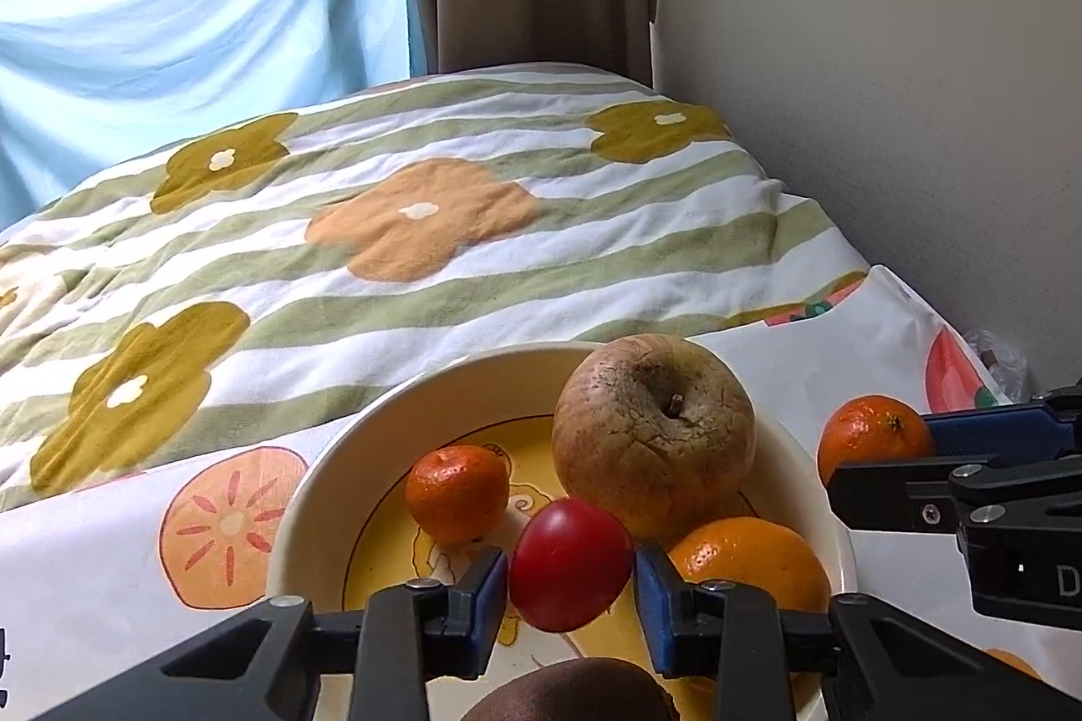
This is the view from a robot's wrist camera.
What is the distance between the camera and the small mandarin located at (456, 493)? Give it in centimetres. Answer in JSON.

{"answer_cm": 21.2}

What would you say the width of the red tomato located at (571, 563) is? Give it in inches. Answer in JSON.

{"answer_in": 1.1}

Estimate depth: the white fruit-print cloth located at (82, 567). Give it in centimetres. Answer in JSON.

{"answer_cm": 22.0}

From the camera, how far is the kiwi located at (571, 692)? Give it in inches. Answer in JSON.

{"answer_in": 6.3}

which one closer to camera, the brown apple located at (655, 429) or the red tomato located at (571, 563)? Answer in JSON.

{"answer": "red tomato"}

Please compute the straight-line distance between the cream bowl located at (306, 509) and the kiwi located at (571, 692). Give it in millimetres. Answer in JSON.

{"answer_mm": 115}

